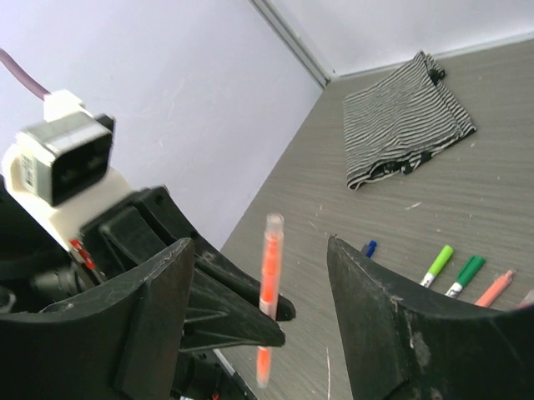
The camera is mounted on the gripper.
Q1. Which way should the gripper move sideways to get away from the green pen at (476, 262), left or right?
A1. Left

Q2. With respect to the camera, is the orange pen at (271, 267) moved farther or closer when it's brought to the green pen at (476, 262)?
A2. Farther

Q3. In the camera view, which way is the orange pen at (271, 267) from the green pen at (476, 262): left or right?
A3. Left

